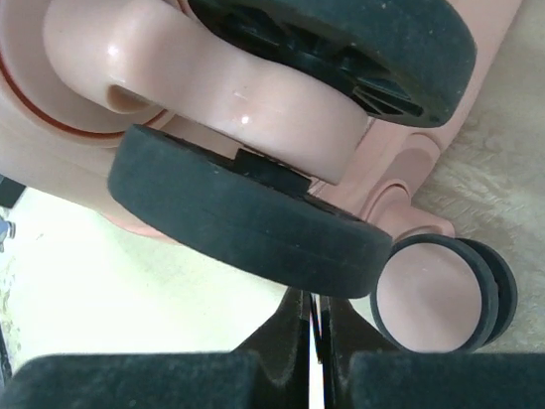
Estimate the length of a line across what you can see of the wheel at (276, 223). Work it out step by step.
Actual size ≈ 4.7 cm
Opposite edges: (115, 158), (383, 267)
Apparent size = √((383 - 115)² + (267 - 158)²) = 289 px
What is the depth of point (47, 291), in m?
0.424
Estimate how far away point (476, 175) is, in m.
0.238
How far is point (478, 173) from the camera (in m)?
0.237
